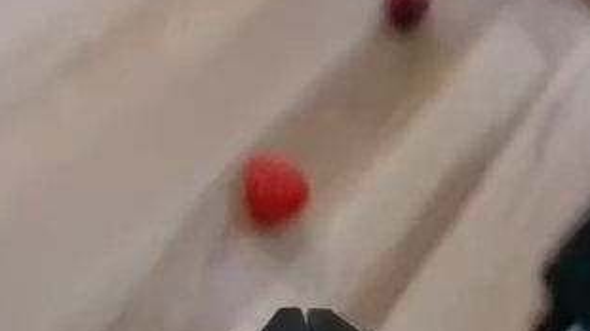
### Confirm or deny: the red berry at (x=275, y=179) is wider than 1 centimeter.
yes

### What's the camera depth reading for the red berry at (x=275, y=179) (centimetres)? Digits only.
22.7

